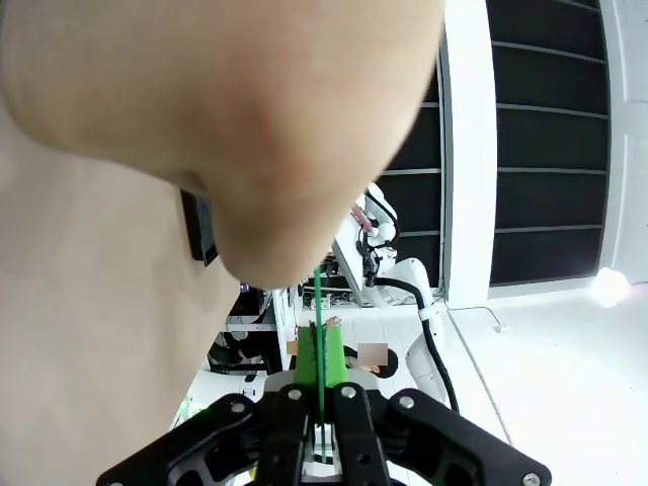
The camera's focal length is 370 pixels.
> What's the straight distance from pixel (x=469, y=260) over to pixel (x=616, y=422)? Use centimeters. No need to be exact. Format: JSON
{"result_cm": 288}
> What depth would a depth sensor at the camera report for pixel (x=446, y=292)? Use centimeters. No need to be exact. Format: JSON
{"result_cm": 499}
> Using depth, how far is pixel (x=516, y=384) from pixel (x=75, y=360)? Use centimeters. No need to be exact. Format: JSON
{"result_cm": 399}
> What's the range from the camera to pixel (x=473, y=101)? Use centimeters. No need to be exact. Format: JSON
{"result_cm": 398}
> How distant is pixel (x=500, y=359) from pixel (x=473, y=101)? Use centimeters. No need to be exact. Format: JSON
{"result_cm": 308}
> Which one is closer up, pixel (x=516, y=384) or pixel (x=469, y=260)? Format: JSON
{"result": "pixel (x=516, y=384)"}
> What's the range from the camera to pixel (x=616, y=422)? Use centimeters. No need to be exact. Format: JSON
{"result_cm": 244}
